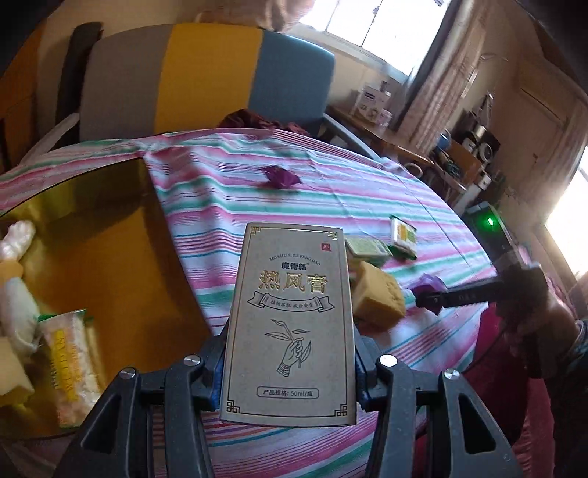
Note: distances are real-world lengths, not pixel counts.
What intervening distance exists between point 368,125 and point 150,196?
1179mm

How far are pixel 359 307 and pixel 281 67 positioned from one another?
3.144 ft

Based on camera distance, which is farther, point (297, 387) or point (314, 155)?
point (314, 155)

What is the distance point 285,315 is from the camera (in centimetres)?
8.9

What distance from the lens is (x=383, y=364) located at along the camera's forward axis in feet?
0.234

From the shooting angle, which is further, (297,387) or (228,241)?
(228,241)

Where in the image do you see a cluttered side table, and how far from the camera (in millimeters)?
[375, 130], 974 millimeters

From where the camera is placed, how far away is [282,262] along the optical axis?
10.0 centimetres

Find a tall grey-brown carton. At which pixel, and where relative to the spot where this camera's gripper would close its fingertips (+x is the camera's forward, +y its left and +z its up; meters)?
(290, 324), offset (-0.044, -0.001, 0.008)

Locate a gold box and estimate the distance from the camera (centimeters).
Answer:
(99, 264), 17.4 centimeters

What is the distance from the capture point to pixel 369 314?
0.721 feet

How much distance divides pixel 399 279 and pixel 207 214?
27.6 cm

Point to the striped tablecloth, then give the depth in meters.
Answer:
(330, 205), 0.373 meters

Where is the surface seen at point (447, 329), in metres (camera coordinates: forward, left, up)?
(0.262, -0.234, -0.108)

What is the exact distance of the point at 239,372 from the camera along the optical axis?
0.076m

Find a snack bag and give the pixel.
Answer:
[71, 363]

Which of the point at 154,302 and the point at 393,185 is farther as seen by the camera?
the point at 393,185

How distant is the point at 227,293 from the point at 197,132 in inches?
17.43

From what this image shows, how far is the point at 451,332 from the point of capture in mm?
260

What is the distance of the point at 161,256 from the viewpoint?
206 mm

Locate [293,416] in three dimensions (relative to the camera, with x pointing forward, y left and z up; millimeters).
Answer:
(68, -1, -59)

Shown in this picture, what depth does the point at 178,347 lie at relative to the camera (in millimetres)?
159
